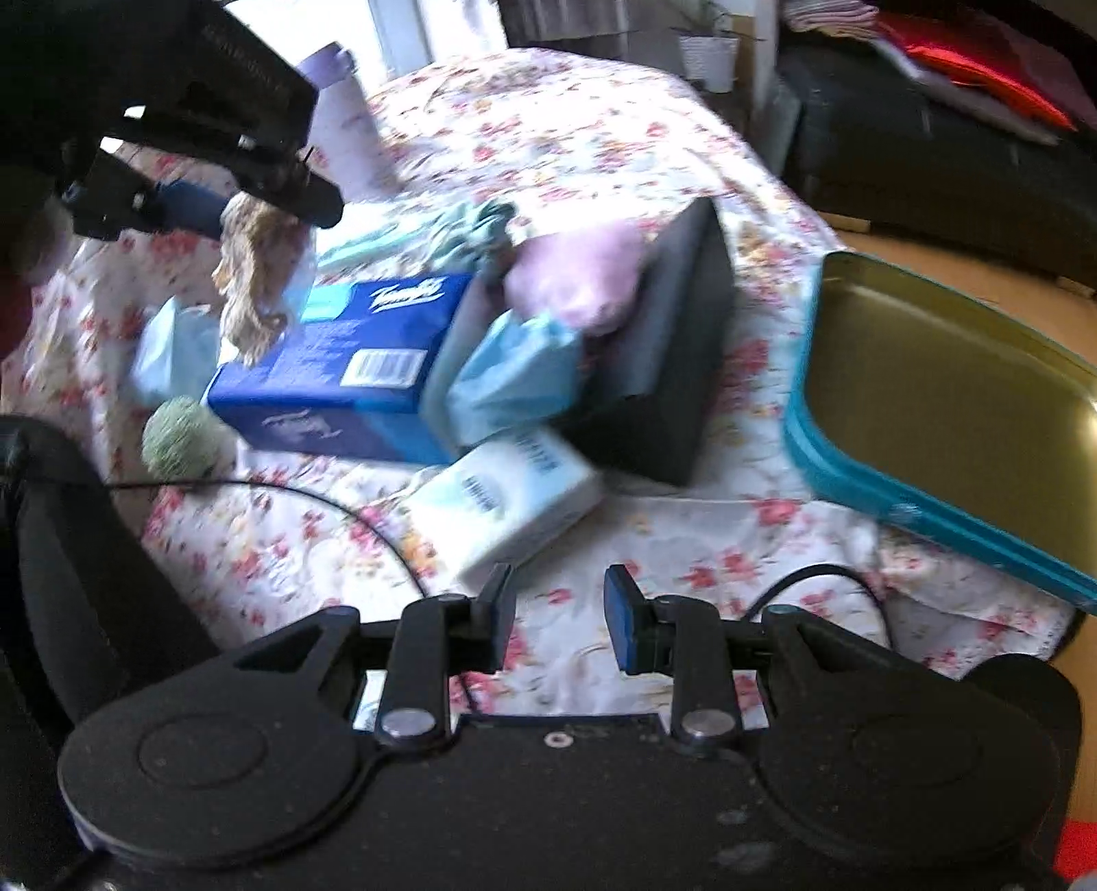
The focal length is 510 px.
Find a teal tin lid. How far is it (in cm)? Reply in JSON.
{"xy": [947, 405], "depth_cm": 25.8}
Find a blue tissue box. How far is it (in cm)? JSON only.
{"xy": [336, 364], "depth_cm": 23.1}
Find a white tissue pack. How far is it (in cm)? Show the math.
Position in the image: (508, 501)
Opposite edges: (435, 551), (573, 450)
Apparent size = sqrt((573 - 435)**2 + (551 - 450)**2) = 171 px
Real size ~ 7.2 cm
Depth = focal length * real size / apparent size = 510 * 7.2 / 171 = 21.5 cm
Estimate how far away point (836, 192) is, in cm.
85.8
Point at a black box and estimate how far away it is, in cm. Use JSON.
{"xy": [666, 357], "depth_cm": 20.2}
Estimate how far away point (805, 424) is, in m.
0.21
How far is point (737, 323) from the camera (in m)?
0.29
